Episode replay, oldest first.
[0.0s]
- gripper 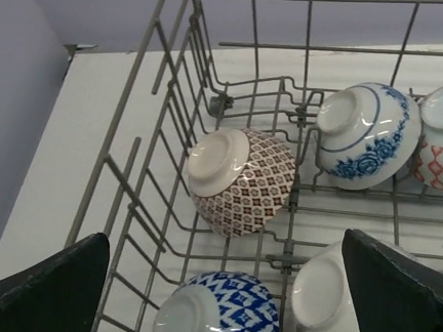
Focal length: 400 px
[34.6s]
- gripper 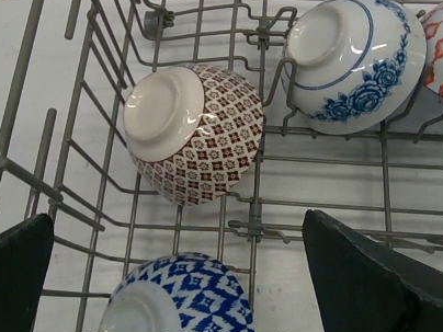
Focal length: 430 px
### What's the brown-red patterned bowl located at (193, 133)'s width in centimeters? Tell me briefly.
It's about 9.0 cm across.

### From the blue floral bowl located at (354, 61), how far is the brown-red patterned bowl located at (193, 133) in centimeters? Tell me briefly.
approx 13.2 cm

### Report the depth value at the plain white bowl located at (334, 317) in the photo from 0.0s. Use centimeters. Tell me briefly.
28.7 cm or so.

